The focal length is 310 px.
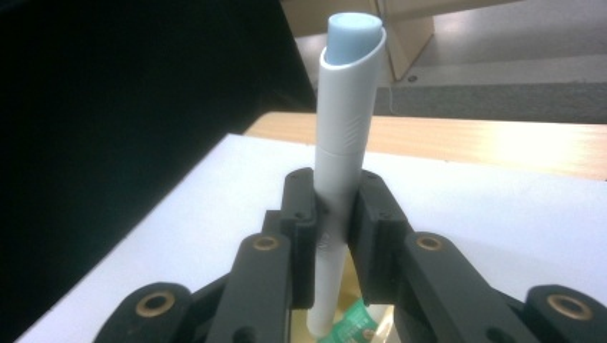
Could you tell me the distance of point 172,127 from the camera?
114.7 cm

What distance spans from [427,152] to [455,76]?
1.457 m

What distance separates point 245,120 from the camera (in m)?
1.332

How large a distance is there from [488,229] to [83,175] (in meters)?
1.099

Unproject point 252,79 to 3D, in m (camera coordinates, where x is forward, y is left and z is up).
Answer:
(1.335, 0.215, 0.396)

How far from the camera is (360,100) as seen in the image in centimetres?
6.9

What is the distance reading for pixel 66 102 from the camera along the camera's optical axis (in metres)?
0.923

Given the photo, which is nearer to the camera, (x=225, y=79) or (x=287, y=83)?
(x=225, y=79)

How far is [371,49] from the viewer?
0.207 feet

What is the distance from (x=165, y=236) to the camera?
1.423ft

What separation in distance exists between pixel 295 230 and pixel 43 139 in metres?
1.114

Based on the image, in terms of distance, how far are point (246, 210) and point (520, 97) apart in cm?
141.3

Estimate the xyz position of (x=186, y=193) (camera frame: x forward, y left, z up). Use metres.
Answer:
(0.493, 0.184, -0.035)

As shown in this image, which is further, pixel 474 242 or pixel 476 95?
pixel 476 95

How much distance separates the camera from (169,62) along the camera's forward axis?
1.129 meters

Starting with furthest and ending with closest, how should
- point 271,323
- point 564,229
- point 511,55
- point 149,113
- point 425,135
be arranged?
point 511,55, point 149,113, point 425,135, point 564,229, point 271,323

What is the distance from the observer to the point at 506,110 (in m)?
1.307
